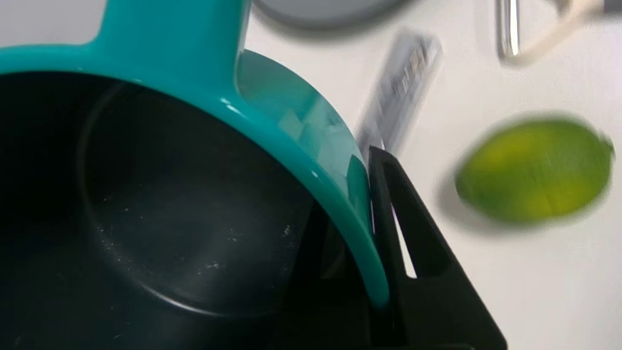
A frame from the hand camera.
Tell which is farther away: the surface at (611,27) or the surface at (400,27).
The surface at (400,27), by depth.
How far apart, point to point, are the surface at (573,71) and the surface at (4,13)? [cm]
Close to 71 centimetres.
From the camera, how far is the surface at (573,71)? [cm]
25 centimetres from the camera.
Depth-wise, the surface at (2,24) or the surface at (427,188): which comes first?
The surface at (427,188) is closer.
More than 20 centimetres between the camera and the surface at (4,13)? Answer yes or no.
yes
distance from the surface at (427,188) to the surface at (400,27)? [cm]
About 13 centimetres, straight-line.
